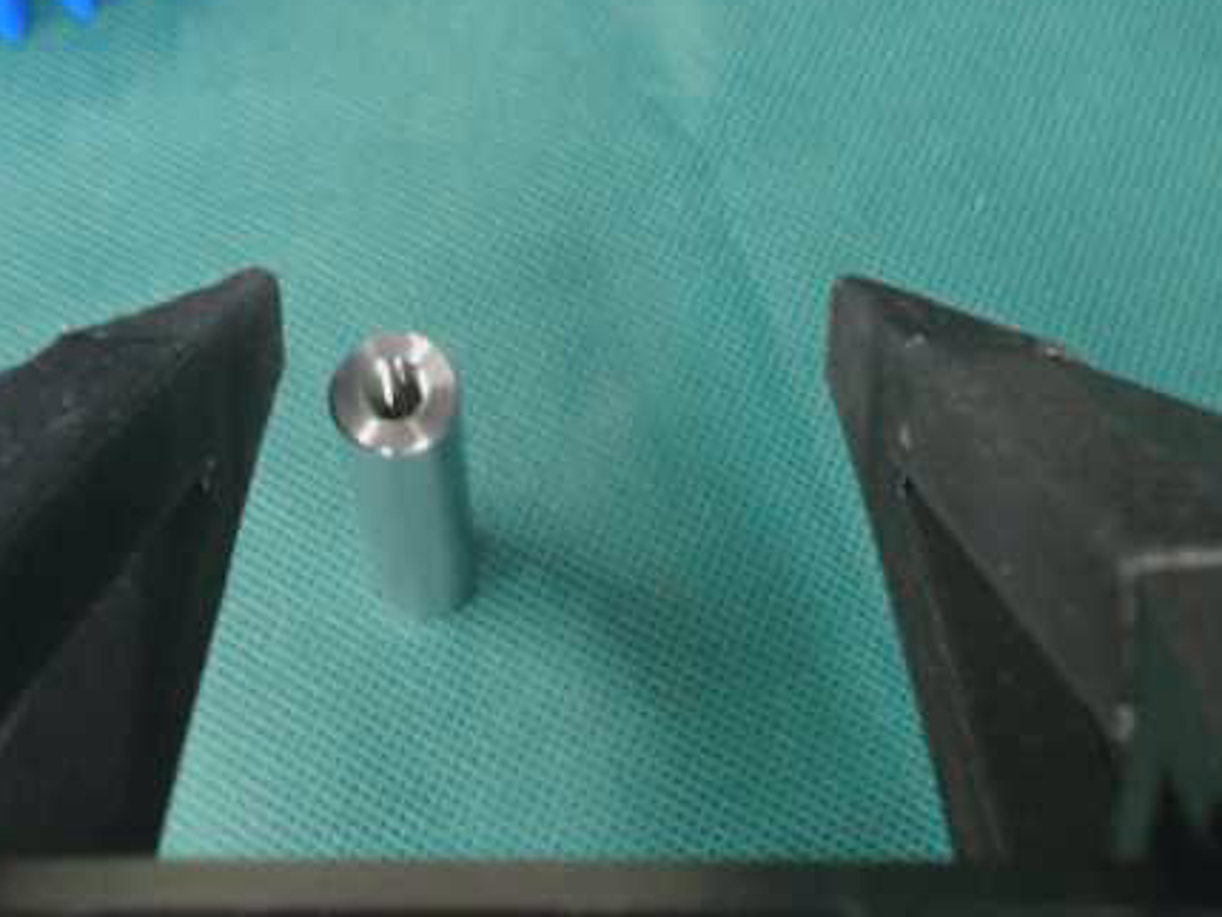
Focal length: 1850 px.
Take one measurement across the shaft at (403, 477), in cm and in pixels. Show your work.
Physical size ≈ 1.1 cm
Opposite edges: (358, 482), (466, 471)
Apparent size = sqrt((466 - 358)^2 + (482 - 471)^2) = 109 px
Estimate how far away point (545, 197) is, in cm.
23.2
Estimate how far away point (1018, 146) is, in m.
0.23
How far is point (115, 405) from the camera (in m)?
0.12
